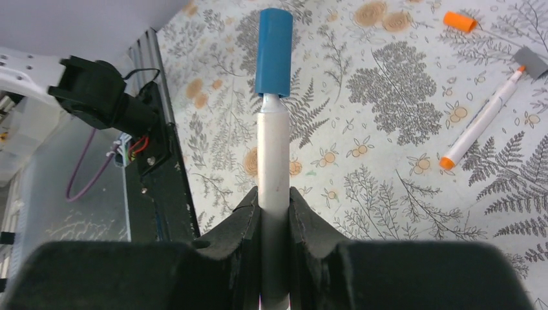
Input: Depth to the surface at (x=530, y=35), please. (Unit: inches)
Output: 10.0
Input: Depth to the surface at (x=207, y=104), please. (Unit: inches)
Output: 17.9
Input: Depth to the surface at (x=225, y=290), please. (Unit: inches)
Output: 2.1
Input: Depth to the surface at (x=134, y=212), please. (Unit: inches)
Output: 17.5
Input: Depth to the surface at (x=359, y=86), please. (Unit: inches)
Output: 12.8
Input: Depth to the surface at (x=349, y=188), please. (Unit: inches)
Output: 11.4
